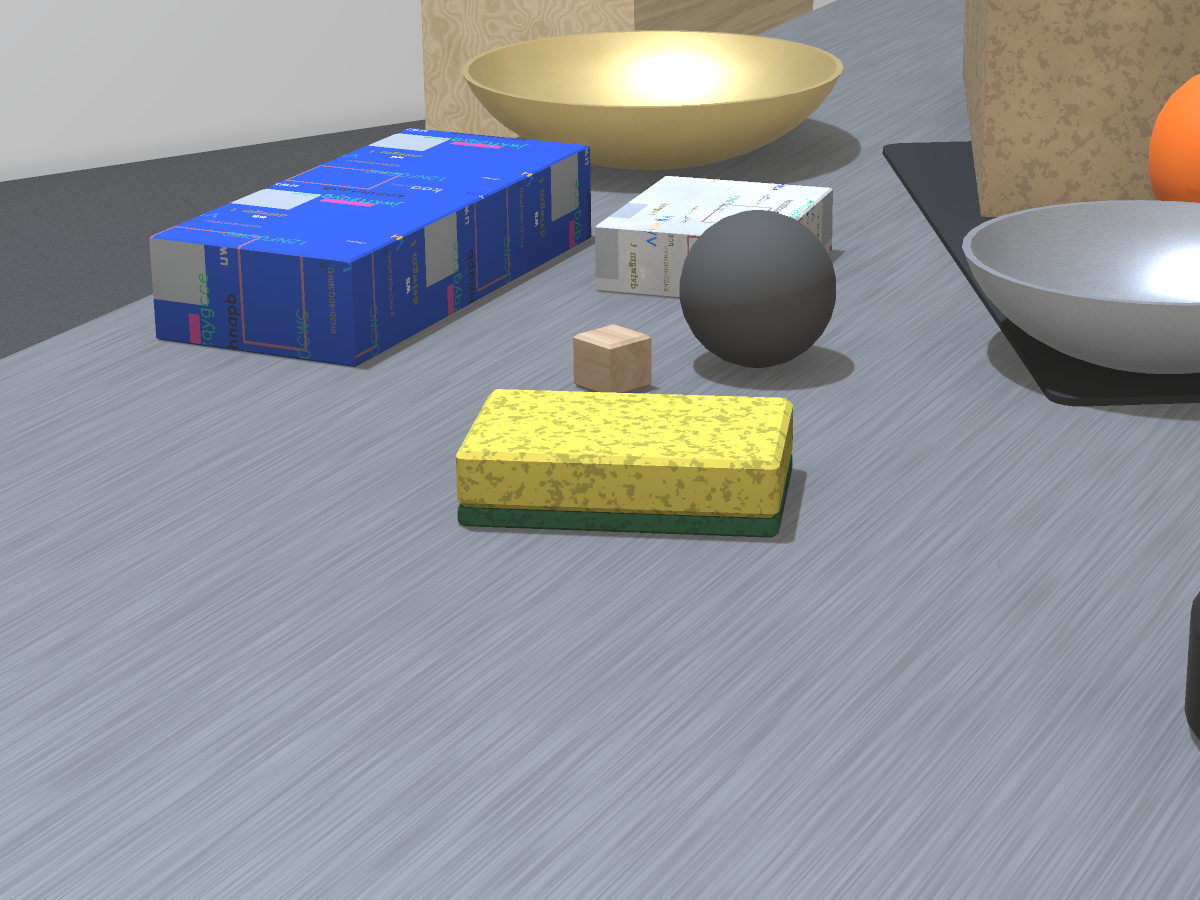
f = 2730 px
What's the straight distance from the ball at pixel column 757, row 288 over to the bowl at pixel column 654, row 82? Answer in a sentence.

Measured in 3D, the distance from the ball at pixel column 757, row 288 to the bowl at pixel column 654, row 82 is 44.1 cm.

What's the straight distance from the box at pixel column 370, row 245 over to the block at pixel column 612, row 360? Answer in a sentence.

Measured in 3D, the distance from the box at pixel column 370, row 245 to the block at pixel column 612, row 360 is 11.0 cm.

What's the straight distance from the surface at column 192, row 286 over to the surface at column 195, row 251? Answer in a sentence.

Measured in 3D, the distance from the surface at column 192, row 286 to the surface at column 195, row 251 is 1.4 cm.

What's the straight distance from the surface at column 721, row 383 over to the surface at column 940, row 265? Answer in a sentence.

Measured in 3D, the distance from the surface at column 721, row 383 to the surface at column 940, row 265 is 17.9 cm.

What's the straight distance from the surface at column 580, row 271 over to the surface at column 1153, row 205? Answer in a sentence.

Measured in 3D, the distance from the surface at column 580, row 271 to the surface at column 1153, row 205 is 23.2 cm.

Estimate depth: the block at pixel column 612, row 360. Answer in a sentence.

From the look of it, the block at pixel column 612, row 360 is 95.7 cm from the camera.

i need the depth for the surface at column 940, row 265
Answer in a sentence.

The surface at column 940, row 265 sits 111.8 cm from the camera.

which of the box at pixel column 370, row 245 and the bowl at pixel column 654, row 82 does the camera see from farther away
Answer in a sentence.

Between the box at pixel column 370, row 245 and the bowl at pixel column 654, row 82, the greater distance from the camera belongs to the bowl.

